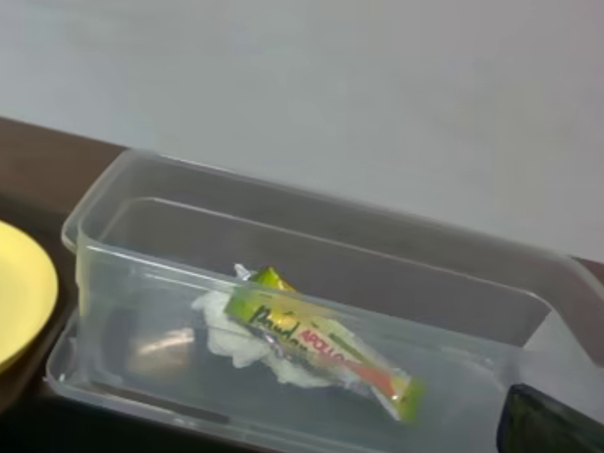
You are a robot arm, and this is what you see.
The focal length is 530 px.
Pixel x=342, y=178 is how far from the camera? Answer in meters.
0.622 m
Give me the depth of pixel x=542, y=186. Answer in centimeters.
62.7 cm
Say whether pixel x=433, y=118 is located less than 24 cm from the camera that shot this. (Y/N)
N
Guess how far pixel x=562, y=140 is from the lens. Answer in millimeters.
603 mm
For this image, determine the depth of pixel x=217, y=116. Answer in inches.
23.1 in
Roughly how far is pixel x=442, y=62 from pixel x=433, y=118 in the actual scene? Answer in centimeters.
5.7 cm
